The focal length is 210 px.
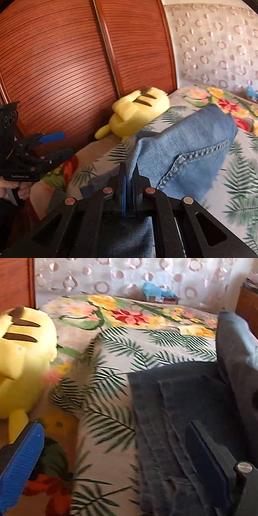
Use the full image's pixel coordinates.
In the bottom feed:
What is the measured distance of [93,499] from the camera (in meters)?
0.19

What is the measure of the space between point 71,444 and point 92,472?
0.31 metres

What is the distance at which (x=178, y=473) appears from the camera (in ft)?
0.65

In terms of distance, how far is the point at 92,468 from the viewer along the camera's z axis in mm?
217

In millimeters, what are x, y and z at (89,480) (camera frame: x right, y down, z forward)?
(-39, 99, 205)

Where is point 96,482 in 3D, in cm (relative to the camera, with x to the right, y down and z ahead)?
(-3.2, 10.0, 20.5)

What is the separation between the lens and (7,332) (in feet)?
1.63

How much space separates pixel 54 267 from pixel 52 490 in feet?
6.63

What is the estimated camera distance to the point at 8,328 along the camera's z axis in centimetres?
50.7

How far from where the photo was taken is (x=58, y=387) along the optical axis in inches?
21.53

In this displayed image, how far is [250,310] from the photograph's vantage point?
6.147 ft

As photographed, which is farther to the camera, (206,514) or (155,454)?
(155,454)

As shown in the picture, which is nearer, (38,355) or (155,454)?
(155,454)

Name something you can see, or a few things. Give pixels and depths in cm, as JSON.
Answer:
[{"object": "yellow plush toy", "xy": [5, 375], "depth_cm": 39.4}, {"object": "bed", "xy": [104, 483], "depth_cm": 20.6}]

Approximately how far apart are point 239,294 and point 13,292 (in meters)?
2.26

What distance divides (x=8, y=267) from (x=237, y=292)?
223.9cm

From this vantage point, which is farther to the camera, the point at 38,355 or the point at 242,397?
the point at 38,355

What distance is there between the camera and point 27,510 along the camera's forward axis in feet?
1.15
